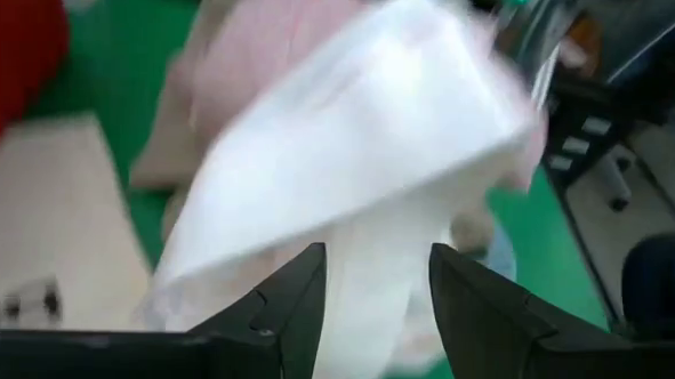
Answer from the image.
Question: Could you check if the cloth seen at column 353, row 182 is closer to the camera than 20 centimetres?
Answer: Yes.

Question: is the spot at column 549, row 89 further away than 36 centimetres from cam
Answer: Yes.

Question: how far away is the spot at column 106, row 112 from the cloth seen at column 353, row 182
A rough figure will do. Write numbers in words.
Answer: Thirty-two centimetres.

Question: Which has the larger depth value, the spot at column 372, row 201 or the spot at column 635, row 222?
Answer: The spot at column 635, row 222.

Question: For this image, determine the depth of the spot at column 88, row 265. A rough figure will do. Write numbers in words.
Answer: Twenty-four centimetres.

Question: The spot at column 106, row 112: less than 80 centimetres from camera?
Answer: Yes.

